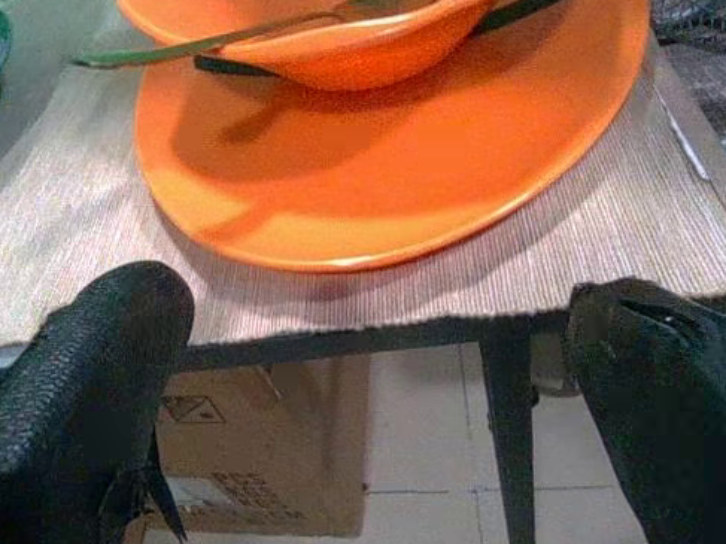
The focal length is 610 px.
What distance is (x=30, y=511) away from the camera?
5.6 centimetres

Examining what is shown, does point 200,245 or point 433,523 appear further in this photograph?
point 433,523

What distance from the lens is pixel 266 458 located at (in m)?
0.591

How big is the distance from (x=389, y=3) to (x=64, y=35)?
206 millimetres

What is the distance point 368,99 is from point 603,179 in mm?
94

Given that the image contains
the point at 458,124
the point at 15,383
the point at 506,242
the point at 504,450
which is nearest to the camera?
the point at 15,383

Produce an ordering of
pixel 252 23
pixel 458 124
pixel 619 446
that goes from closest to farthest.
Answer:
pixel 619 446 → pixel 458 124 → pixel 252 23

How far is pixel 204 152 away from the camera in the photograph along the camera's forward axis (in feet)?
0.758

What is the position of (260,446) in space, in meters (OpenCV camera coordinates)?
(-0.097, 0.163, 0.564)

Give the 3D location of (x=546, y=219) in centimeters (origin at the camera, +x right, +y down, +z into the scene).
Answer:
(5.6, -1.6, 18.7)

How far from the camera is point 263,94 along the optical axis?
25.0 centimetres

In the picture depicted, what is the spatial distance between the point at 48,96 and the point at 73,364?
0.944 feet

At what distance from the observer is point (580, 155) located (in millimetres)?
185

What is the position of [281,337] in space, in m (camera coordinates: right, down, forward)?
(-0.025, 0.020, 0.184)

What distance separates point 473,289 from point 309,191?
0.225 feet

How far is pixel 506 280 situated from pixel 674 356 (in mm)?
104

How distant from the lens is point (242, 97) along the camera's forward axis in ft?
0.822

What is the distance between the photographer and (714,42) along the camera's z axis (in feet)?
1.944

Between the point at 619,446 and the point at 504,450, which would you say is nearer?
the point at 619,446

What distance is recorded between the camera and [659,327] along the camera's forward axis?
77 mm

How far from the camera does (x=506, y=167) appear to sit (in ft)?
0.638

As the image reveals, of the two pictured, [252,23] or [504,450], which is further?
[504,450]
